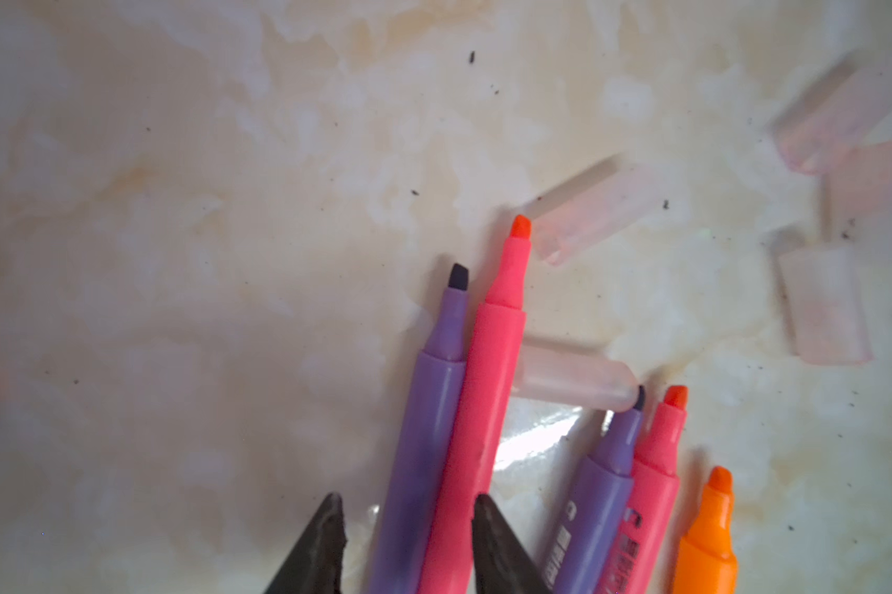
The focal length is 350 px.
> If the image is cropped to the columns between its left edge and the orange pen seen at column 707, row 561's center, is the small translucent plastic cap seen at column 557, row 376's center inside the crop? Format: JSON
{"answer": "yes"}
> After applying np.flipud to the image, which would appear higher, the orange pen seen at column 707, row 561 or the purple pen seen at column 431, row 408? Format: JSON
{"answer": "the orange pen"}
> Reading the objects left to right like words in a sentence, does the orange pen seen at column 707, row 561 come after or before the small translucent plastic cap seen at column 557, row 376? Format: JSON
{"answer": "after"}
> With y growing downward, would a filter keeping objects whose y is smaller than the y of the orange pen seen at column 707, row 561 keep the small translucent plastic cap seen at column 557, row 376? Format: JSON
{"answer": "yes"}
